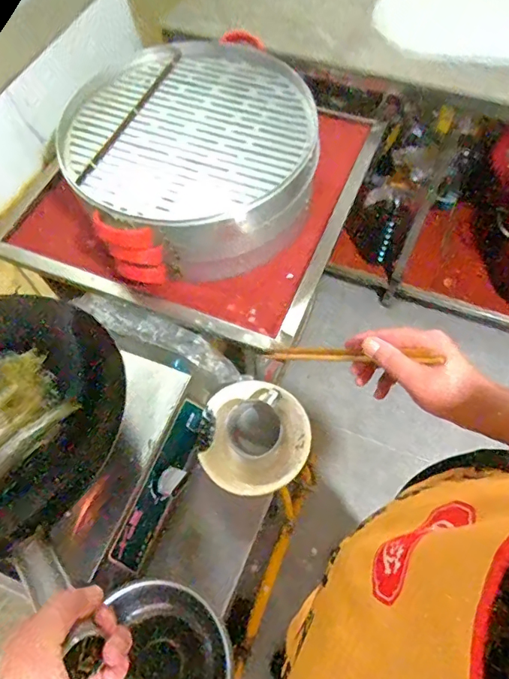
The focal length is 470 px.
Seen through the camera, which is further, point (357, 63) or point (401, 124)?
point (401, 124)

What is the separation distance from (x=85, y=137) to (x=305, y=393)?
2.924 feet

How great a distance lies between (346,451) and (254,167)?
893 millimetres

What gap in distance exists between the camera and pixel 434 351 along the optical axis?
0.42 m

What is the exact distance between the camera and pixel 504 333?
59.97 inches

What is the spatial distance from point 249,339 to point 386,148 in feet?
3.08

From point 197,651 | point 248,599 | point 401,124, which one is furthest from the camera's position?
point 401,124

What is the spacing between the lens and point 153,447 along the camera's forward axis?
682 mm

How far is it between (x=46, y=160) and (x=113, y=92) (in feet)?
0.74

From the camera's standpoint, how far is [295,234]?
2.669ft

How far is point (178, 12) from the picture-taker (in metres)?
1.18

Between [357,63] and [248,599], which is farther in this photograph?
[248,599]

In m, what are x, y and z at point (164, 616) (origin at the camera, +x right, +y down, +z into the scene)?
(-0.126, 0.388, 0.661)

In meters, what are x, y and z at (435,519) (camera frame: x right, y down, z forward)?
(0.117, 0.117, 0.305)

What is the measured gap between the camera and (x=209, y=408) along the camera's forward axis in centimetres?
75.2

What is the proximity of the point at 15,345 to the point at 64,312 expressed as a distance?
82 millimetres

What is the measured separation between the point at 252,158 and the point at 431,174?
0.86 metres

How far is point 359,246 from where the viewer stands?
1557mm

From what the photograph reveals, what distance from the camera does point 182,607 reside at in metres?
0.67

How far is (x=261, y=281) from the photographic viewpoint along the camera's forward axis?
82.1 centimetres

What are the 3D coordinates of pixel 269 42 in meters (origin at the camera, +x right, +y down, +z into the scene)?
(0.035, -0.703, 1.115)

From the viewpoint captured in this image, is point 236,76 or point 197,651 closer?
point 197,651

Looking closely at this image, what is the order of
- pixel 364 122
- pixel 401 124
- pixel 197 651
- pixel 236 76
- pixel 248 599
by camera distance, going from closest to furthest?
pixel 197 651 < pixel 236 76 < pixel 364 122 < pixel 248 599 < pixel 401 124
